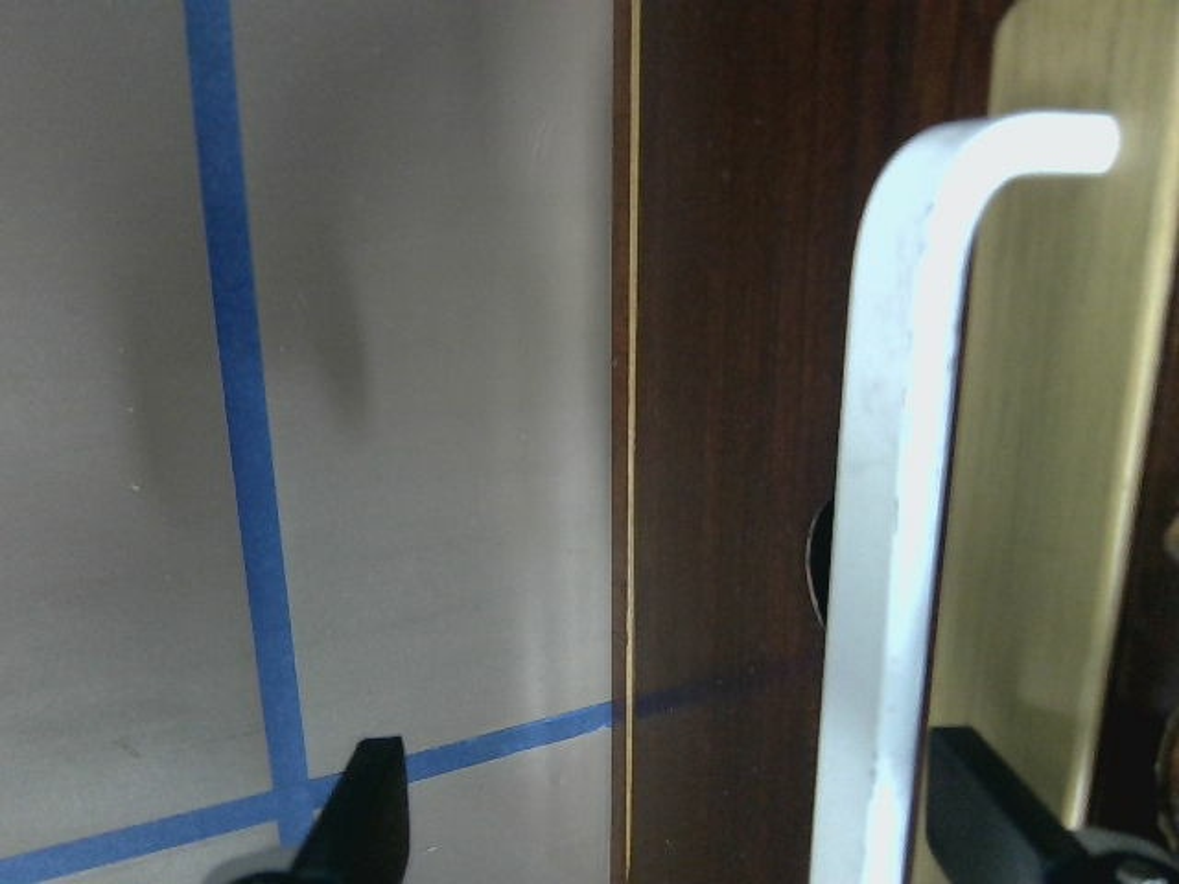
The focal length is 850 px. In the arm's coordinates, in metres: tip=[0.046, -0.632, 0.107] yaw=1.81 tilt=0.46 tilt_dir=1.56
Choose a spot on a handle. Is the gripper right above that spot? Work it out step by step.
Handle: pixel (894, 518)
Going straight down, the gripper lands at: (471, 560)
Error right in the image: about 0.012 m
Error up in the image: about 0.057 m
Image right, in the arm's axes = (cos(yaw), sin(yaw)) = (cos(1.81), sin(1.81)) = (-0.237, 0.972)
Image up, in the arm's axes = (-sin(yaw), cos(yaw)) = (-0.972, -0.237)
Move = error right * image right + error up * image up = 0.012 * (-0.237, 0.972) + 0.057 * (-0.972, -0.237) = (-0.058, -0.002) m
New position = tip + move = (0.046, -0.632) + (-0.058, -0.002) = (-0.012, -0.634) m
Length of the move = sqrt((-0.058)^2 + (-0.002)^2) = 0.058 m
Lined up (within 0.02 m)? 0.058 >= 0.02, so no
